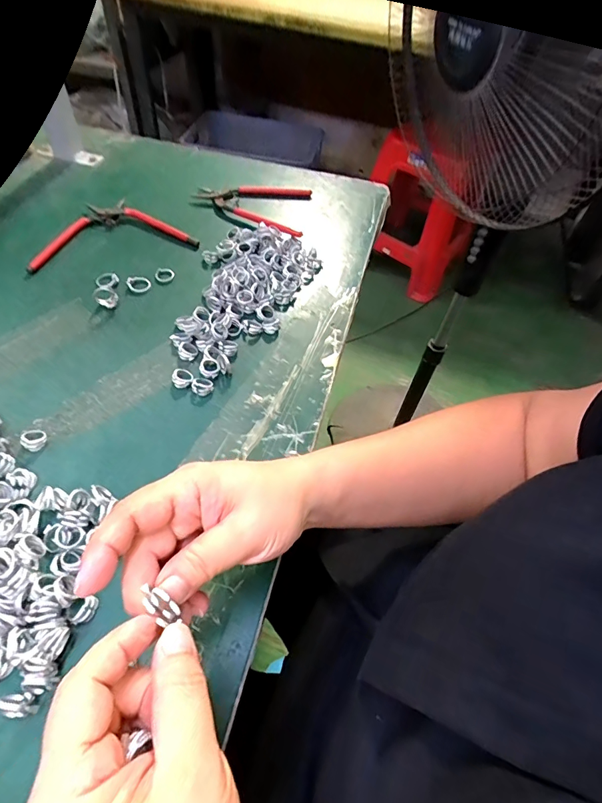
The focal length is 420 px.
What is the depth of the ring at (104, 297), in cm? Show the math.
Edge pixels: (94, 298), (118, 298)
Actual span parallel to the image plane ≈ 2.4 cm
Span in pixels = 118 − 94 = 24 px
Depth = focal length × actual span / span in pixels = 420 × 2.4 / 24 = 42.0 cm
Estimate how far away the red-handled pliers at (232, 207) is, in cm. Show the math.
Edge pixels: (196, 196), (311, 191)
Actual span parallel to the image plane ≈ 14.6 cm
Span in pixels = √((311 − 196)² + (196 − 191)²) = 115 px
Depth = focal length × actual span / span in pixels = 420 × 14.6 / 115 = 53.3 cm
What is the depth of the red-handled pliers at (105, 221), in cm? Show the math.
Edge pixels: (26, 269), (199, 241)
Actual span parallel to the image plane ≈ 20.2 cm
Span in pixels = √((199 − 26)² + (269 − 241)²) = 175 px
Depth = focal length × actual span / span in pixels = 420 × 20.2 / 175 = 48.5 cm
